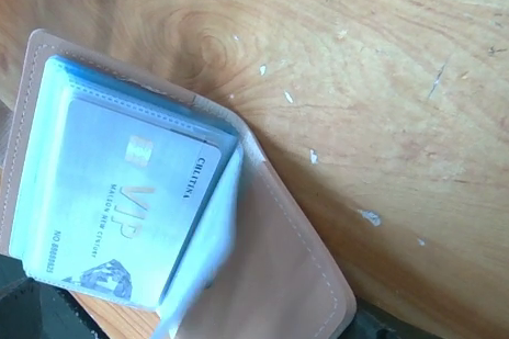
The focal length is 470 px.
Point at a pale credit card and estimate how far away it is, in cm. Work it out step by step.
Pixel: (117, 213)
Edges: (52, 184), (187, 236)
Apparent size = √((187 - 52)² + (236 - 184)²) = 145 px
Real size ≈ 5.4 cm
Depth = focal length × real size / apparent size = 470 × 5.4 / 145 = 17.5 cm
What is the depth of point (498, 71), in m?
0.107
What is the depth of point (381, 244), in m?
0.136
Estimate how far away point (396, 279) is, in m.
0.135
